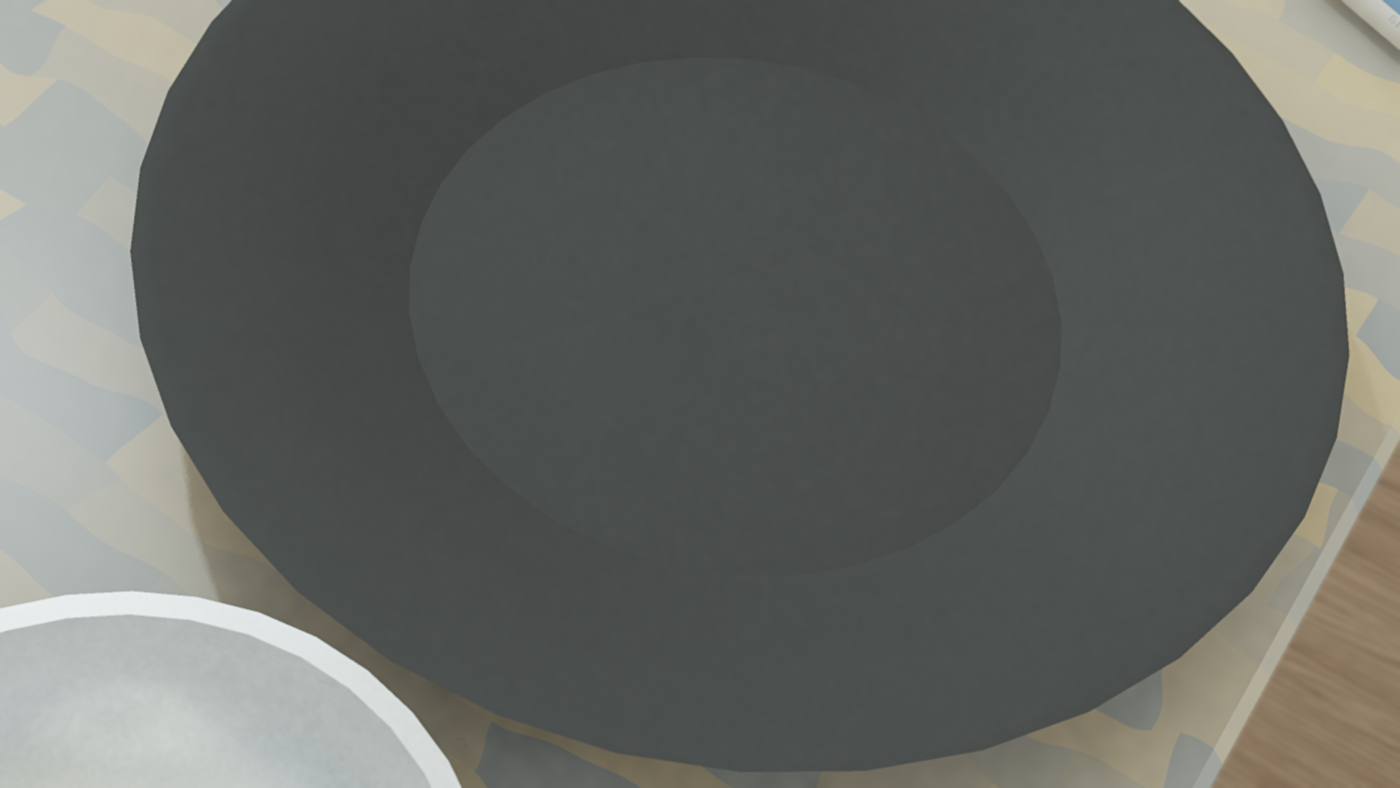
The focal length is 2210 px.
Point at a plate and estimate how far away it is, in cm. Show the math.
Pixel: (746, 352)
Edge pixels: (157, 386), (1344, 386)
Apparent span = 1344 - 157 = 1187 px
Actual span ~ 15.7 cm
Distance from the camera = focal length * actual span / apparent span = 2210 * 15.7 / 1187 = 29.2 cm
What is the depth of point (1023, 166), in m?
0.336
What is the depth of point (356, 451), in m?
0.288
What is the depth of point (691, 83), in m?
0.342
